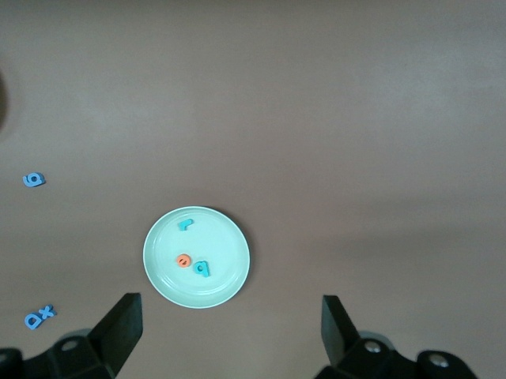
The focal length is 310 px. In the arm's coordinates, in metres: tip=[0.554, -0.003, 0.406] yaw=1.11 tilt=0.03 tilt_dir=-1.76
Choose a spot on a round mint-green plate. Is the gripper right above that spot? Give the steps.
Round mint-green plate: at (213, 240)
Going straight down, the gripper lands at: (253, 195)
Offset right in the picture ~ -0.076 m
Offset up in the picture ~ -0.085 m
Picture right, in the arm's axes = (cos(yaw), sin(yaw)) = (cos(1.11), sin(1.11)) = (0.445, 0.896)
Picture up, in the arm's axes = (-sin(yaw), cos(yaw)) = (-0.896, 0.445)
Move = offset right * picture right + offset up * picture up = -0.076 * (0.445, 0.896) + (-0.085) * (-0.896, 0.445) = (0.042, -0.106) m
New position = tip + move = (0.554, -0.003) + (0.042, -0.106) = (0.596, -0.109) m
Distance to move = sqrt(0.042**2 + (-0.106)**2) = 0.114 m
Lined up (within 0.02 m)? 0.114 >= 0.02, so no
